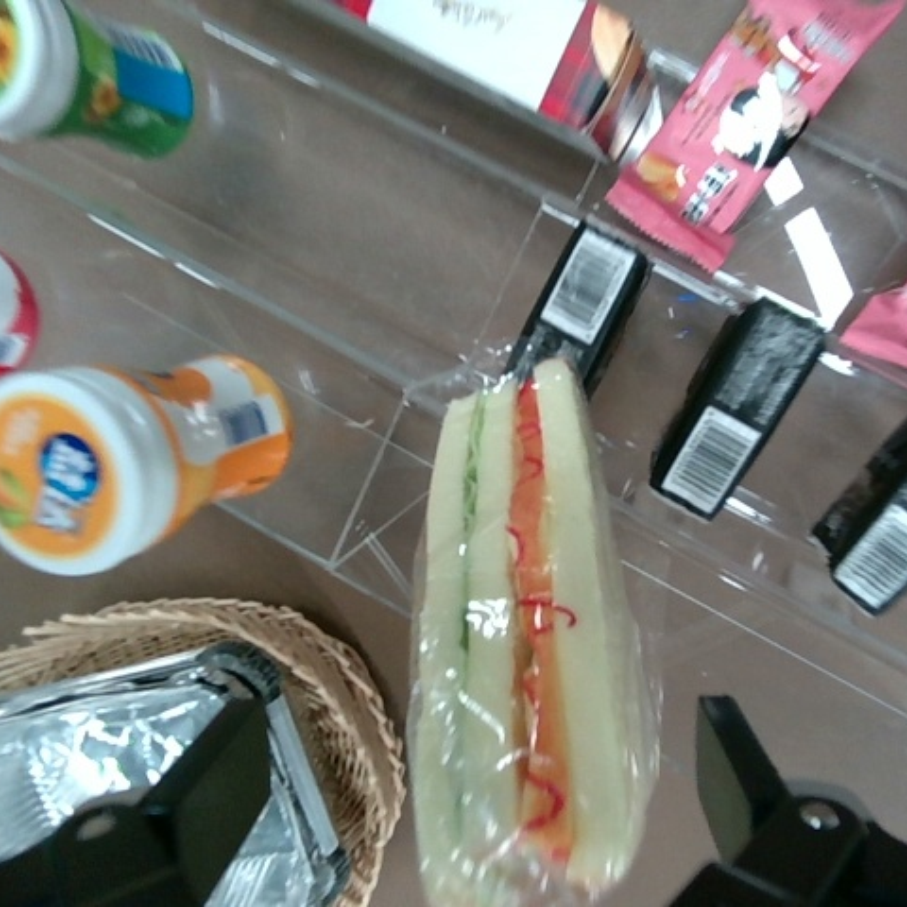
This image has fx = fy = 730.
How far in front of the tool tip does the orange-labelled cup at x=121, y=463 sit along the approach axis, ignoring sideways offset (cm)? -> approx. 3.6 cm
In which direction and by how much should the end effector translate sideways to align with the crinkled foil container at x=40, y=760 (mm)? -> 293 mm left
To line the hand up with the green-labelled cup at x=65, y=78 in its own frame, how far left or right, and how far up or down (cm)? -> 14.9 cm left; 16.8 cm up
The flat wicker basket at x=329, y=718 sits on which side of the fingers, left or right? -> left
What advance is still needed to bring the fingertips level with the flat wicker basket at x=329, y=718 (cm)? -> approx. 23.8 cm
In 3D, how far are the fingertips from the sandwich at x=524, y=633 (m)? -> approx. 0.030 m
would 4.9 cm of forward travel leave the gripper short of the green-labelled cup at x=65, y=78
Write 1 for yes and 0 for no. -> 1
